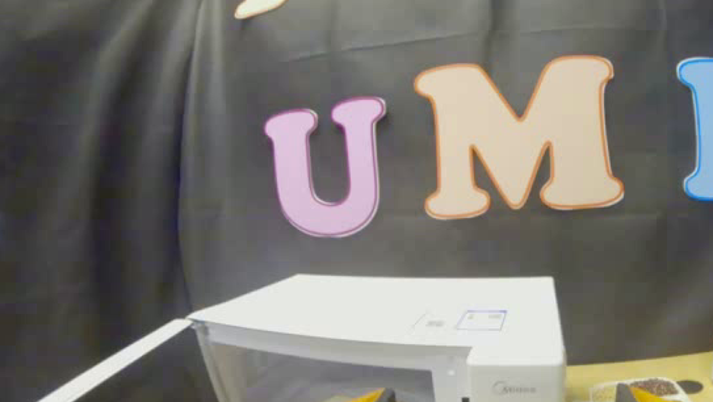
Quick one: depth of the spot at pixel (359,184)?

80.2 centimeters

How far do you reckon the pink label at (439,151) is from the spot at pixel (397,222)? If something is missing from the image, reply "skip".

skip

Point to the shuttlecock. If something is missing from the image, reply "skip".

skip

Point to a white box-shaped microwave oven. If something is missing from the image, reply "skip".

(499,367)

